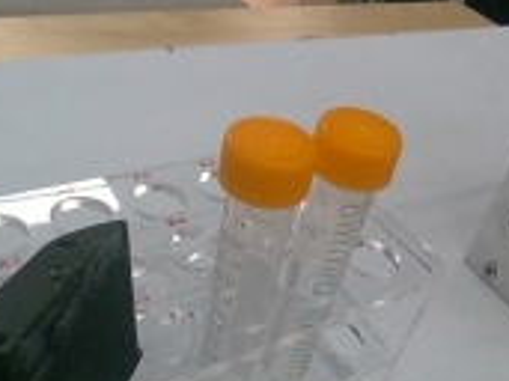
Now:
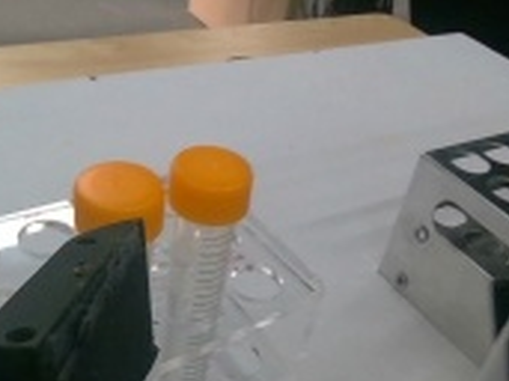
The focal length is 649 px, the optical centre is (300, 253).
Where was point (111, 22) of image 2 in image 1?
[160, 3]
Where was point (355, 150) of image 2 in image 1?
[434, 136]
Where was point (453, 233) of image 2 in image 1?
out of view
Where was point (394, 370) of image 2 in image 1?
[484, 362]
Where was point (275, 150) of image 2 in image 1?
hidden
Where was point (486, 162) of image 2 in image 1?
out of view
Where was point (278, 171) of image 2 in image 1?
hidden
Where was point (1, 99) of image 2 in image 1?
[81, 65]
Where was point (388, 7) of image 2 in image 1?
out of view
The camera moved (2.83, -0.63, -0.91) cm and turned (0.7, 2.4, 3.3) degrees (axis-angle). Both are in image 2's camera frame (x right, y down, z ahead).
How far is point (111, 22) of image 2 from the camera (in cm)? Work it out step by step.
Same point in image 1: (160, 3)
Lens distortion: small
Without the rotation = (160, 3) rotated by (-0.7, -2.4, -3.3) degrees = (118, 19)
Disparity in x = 118 − 111 = 7 px, too small to triangulate
Estimated depth ≈ 215.5 cm
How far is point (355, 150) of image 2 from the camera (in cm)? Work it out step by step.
Same point in image 1: (434, 136)
Lens distortion: small
Without the rotation = (434, 136) rotated by (-0.7, -2.4, -3.3) degrees = (399, 138)
Disparity in x = 399 − 355 = 44 px
Pixels from centre = 399 − 300 = 99 px
Depth = (focal length × move right − pixels from centre × move ahead) / disparity = (649 × 2.83 − 99 × (-0.91)) / 44 = (1836.67 − (-90.09)) / 44 = 1926.76 / 44 = 43.8 cm
